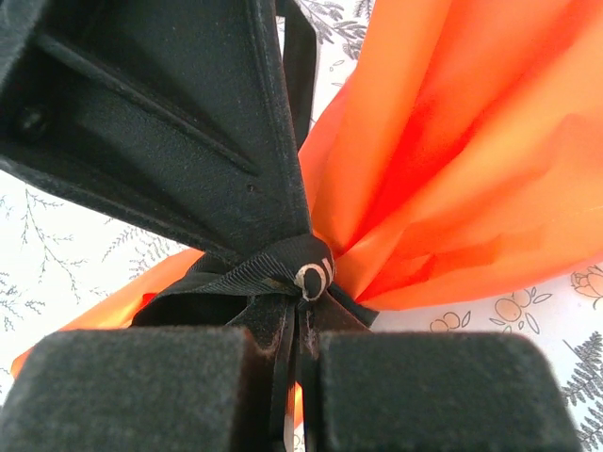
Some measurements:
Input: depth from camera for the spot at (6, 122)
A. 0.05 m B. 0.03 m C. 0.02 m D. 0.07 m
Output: D
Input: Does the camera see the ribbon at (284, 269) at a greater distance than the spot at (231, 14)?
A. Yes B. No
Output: A
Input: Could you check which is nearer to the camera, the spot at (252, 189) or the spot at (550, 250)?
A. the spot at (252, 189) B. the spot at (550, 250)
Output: A
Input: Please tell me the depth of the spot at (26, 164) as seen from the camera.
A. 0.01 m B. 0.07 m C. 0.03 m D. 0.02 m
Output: B
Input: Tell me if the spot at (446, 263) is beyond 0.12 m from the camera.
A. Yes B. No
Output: A
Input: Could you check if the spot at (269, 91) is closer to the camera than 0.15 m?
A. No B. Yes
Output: B
